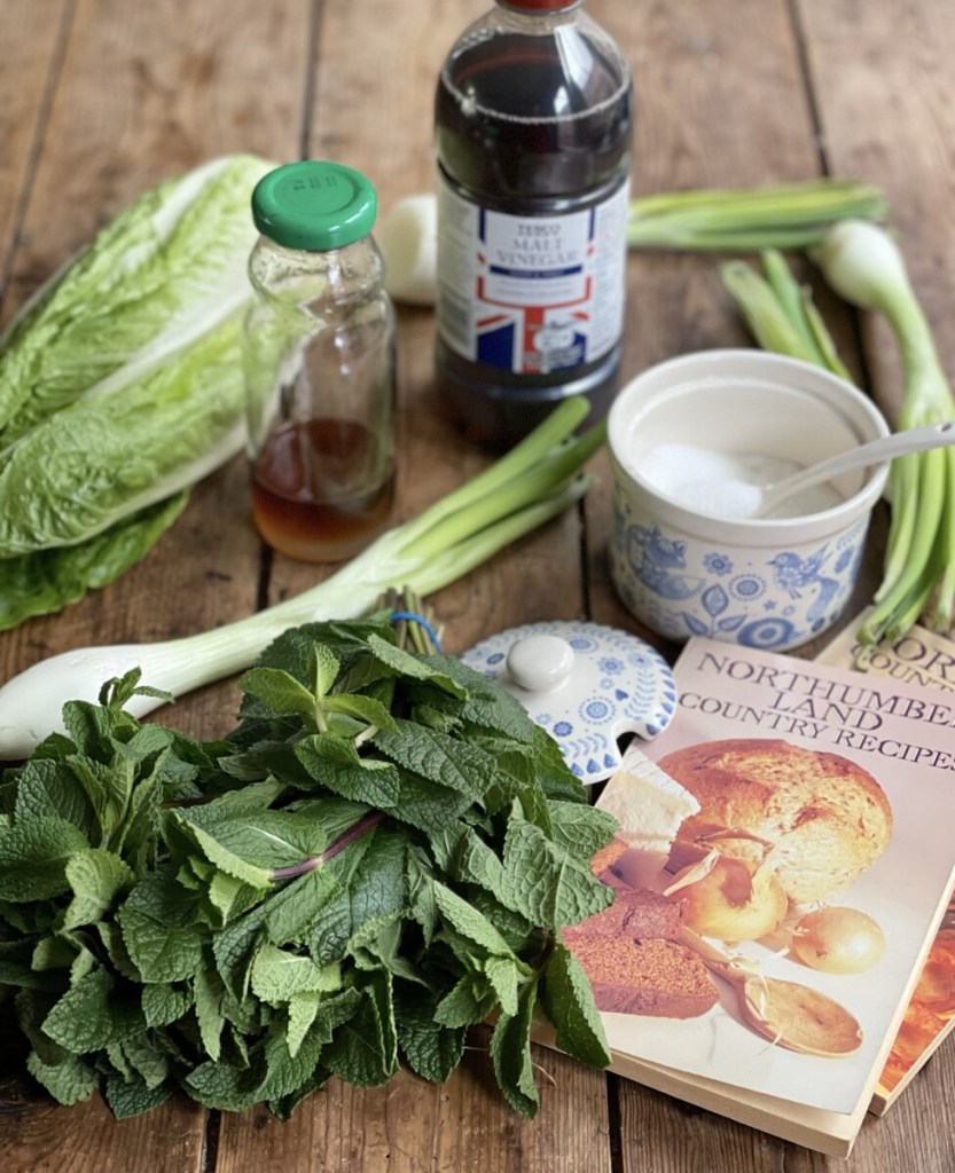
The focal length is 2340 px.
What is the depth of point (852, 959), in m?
0.73
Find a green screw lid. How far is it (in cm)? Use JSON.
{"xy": [314, 205], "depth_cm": 78.4}
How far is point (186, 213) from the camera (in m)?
0.94
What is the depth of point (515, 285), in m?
0.85
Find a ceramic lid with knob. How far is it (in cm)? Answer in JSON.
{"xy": [582, 686], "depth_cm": 79.5}
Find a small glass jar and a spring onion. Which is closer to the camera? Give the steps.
Small glass jar: pixel (318, 363), depth ≈ 88.6 cm
Spring onion: pixel (655, 226), depth ≈ 100.3 cm
Depths: 88.6 < 100.3
Closer to the camera: small glass jar
